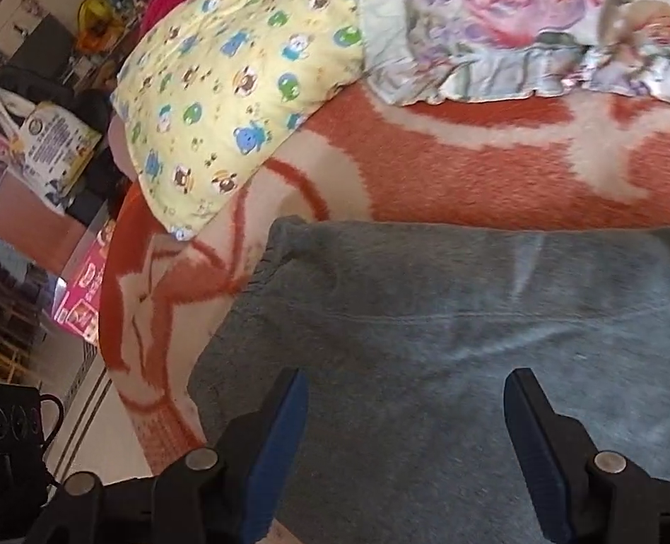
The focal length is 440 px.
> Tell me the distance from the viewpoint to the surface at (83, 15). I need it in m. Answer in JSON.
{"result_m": 1.753}
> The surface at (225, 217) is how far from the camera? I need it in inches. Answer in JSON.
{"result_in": 18.6}
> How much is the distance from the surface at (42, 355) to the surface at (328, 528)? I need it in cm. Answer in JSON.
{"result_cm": 378.1}
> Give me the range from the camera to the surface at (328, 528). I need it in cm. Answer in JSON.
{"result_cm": 22.2}
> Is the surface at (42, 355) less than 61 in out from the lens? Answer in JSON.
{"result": false}
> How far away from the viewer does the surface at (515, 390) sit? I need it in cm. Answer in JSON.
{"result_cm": 10.4}
